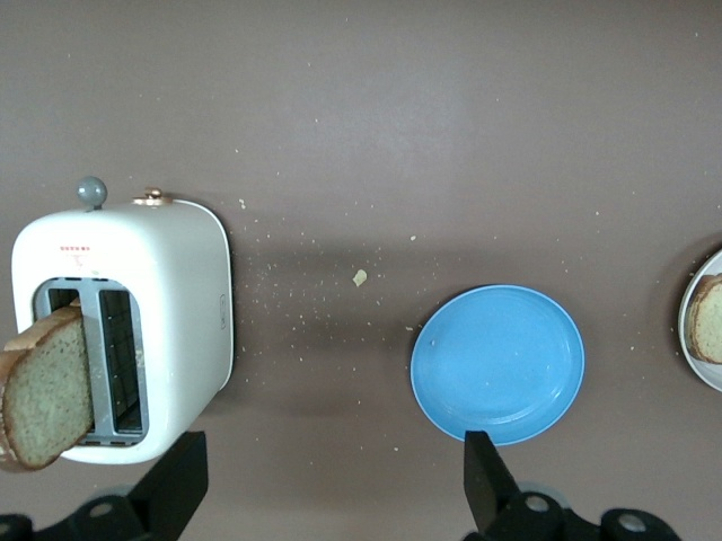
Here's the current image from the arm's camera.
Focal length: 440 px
How far away from the viewer does the toaster at column 169, row 294 sit? Tell me briefly. -> Around 357 mm.
For pointing straight at the toaster at column 169, row 294, is the needed shift up or down in the camera frame? Tell me briefly. -> Camera frame says up.
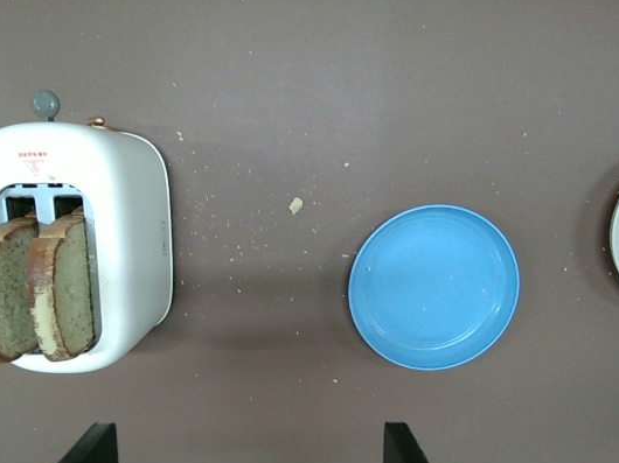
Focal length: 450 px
How far away from the viewer does the blue plate at column 435, row 286 sit? Tell me briefly. -> Around 541 mm.
For pointing straight at the white toaster at column 125, row 233, is the needed shift up or down in the camera frame? Tell me briefly. -> Camera frame says up.
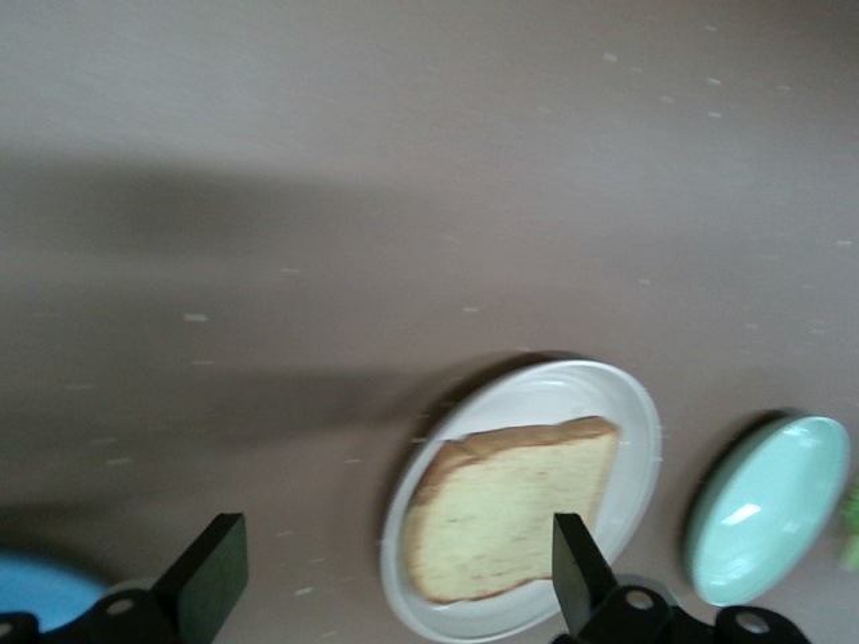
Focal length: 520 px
How far away from the viewer does the plate at column 632, row 401 sit? Tell me briefly. -> Around 337 mm.
